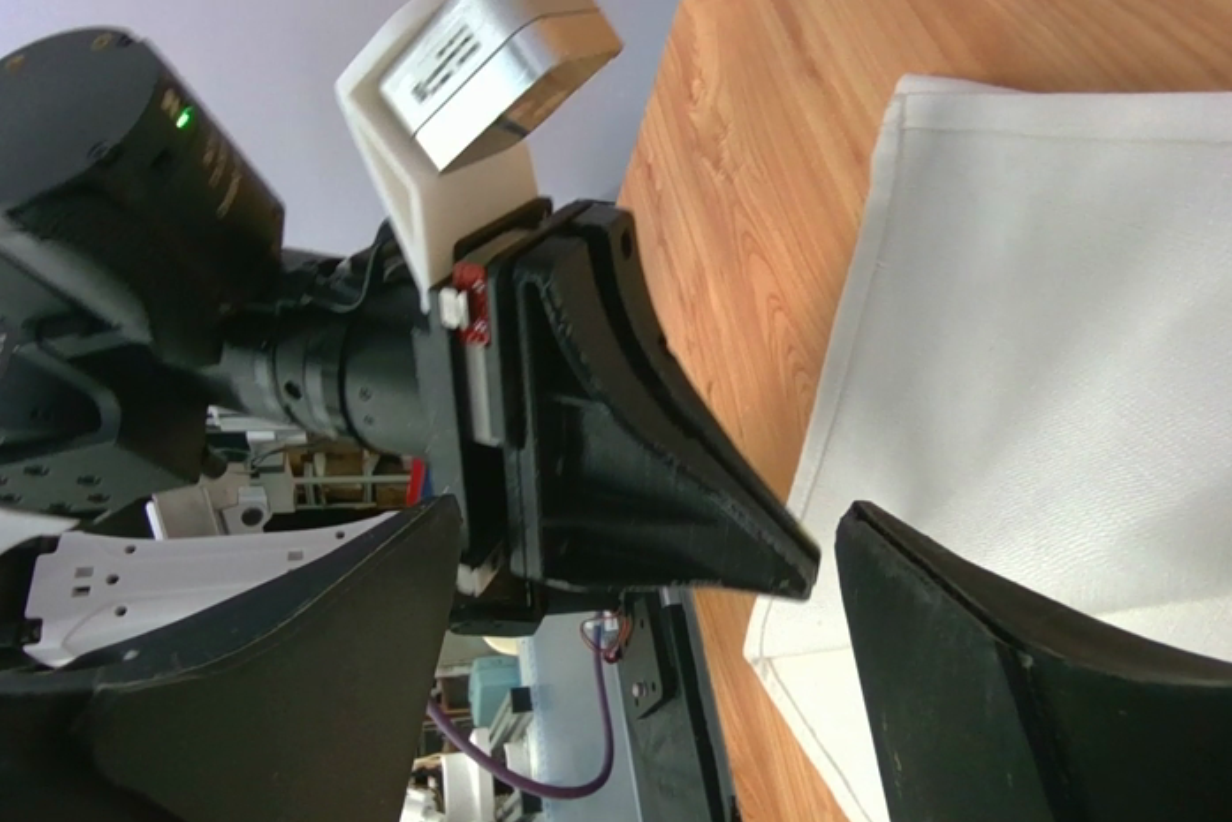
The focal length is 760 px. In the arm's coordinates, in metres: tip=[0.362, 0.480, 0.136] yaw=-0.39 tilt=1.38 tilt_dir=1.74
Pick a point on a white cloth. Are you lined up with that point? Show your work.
White cloth: pixel (1114, 400)
Going straight down, the gripper lands at: (1085, 502)
Offset right in the picture ≈ 0.010 m
Offset up in the picture ≈ 0.025 m
Picture right, in the arm's axes = (cos(yaw), sin(yaw)) = (cos(-0.39), sin(-0.39)) = (0.925, -0.380)
Picture up, in the arm's axes = (-sin(yaw), cos(yaw)) = (0.380, 0.925)
Move = offset right * picture right + offset up * picture up = 0.010 * (0.925, -0.380) + 0.025 * (0.380, 0.925) = (0.019, 0.019) m
Goal = tip + move = (0.362, 0.480) + (0.019, 0.019) = (0.381, 0.499) m
Length of the move = sqrt(0.019^2 + 0.019^2) = 0.027 m
Lined up (within 0.02 m)? 0.027 >= 0.02, so no
